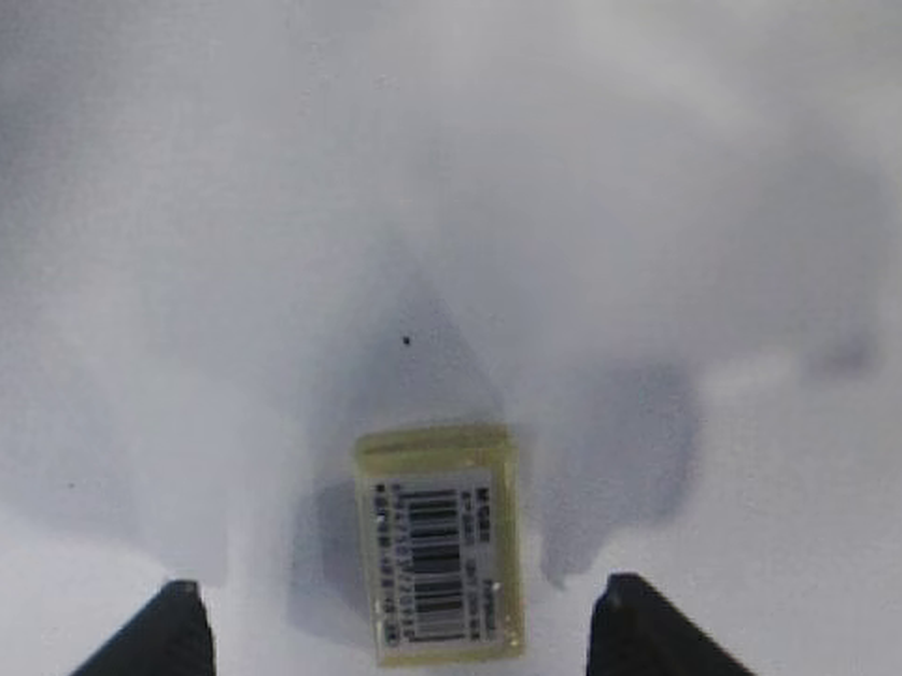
- How far should I advance the hand so its fingertips are level with the eraser? Tell me briefly.
- 0.008 metres along the approach axis.
- Determine whether the gripper is lined up with the eraser to a tolerance of 0.02 metres. Yes or no?
- Yes.
